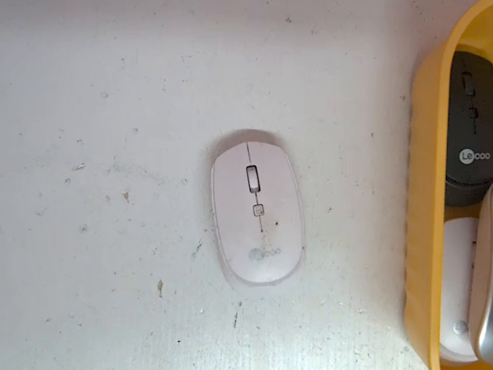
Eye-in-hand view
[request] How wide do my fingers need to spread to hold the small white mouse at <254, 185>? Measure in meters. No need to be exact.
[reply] 0.06
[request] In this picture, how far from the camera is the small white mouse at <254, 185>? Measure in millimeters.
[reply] 268
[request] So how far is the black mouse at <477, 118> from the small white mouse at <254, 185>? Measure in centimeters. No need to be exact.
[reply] 15
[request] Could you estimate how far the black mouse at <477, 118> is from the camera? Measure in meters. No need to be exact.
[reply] 0.27
